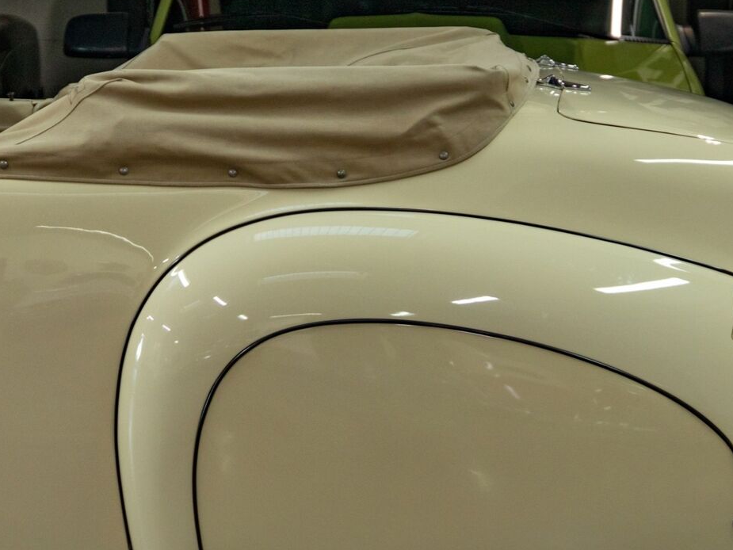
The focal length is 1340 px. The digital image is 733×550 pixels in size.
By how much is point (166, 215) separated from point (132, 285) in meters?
0.13

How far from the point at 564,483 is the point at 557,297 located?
0.32 metres

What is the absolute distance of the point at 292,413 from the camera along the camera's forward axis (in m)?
2.26

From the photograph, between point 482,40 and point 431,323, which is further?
point 482,40

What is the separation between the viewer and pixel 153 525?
232 cm

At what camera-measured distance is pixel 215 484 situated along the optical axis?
7.52 ft

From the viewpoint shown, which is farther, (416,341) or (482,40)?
(482,40)

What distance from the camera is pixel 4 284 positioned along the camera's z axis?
2342 mm

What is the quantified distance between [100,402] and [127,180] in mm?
390

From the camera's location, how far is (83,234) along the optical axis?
92.2 inches

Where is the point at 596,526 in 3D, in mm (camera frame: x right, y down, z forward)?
(393, 431, 2263)

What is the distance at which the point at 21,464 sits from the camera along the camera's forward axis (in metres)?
2.37

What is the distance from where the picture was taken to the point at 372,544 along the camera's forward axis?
2.30 metres

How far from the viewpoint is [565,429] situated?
2227 mm

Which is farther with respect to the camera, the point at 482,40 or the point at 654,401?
the point at 482,40

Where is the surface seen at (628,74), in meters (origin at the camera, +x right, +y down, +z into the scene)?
(0.82, -0.63, 4.19)

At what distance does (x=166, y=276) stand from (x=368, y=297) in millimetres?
354

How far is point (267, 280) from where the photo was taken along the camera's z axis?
7.38 feet

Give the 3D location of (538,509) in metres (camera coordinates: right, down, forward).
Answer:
(0.29, 0.40, 2.26)

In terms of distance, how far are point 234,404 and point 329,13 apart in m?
2.39

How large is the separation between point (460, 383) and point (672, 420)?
1.18 ft
